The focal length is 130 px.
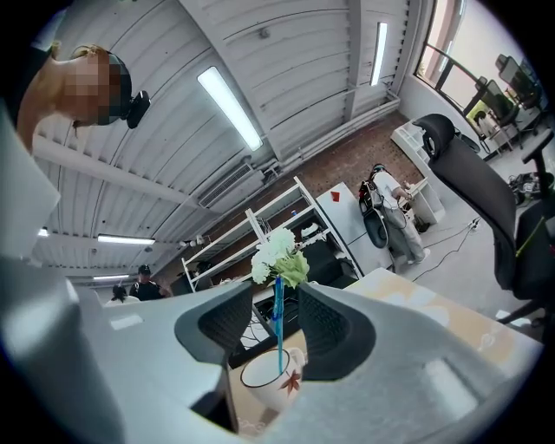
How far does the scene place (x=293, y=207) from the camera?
2589 millimetres

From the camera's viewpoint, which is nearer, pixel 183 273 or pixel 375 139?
pixel 375 139

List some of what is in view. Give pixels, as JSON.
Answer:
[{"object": "stick", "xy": [278, 326]}]

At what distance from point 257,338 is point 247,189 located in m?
2.591

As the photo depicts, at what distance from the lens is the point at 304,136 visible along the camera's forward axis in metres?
2.498

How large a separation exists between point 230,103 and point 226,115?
0.458ft

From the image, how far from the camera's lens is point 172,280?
3.325 metres

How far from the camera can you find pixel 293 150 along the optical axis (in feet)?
8.963

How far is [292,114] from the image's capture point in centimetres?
187.5

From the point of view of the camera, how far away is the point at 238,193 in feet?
8.517

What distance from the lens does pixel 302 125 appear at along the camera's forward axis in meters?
2.188

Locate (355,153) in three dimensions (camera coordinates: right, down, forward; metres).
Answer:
(1.725, -1.417, 2.410)

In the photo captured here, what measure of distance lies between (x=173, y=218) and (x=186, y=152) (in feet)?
5.583

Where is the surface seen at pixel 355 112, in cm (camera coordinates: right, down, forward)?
(190.8, -256.8, 232.5)

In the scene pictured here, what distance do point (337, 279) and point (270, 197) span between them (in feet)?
6.687

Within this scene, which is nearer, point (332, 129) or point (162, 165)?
point (162, 165)

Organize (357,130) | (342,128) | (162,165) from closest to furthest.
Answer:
(162,165), (342,128), (357,130)

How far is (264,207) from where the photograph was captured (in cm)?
215.0
